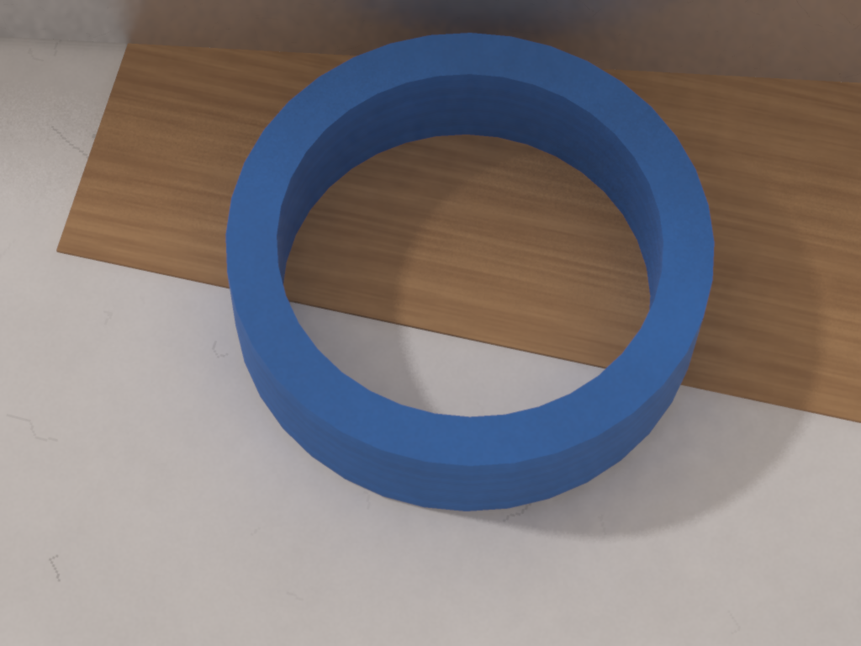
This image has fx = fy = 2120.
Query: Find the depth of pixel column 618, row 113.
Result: about 42.9 centimetres
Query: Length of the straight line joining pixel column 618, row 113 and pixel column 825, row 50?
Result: about 5.3 centimetres
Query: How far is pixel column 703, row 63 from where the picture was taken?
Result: about 45.7 centimetres
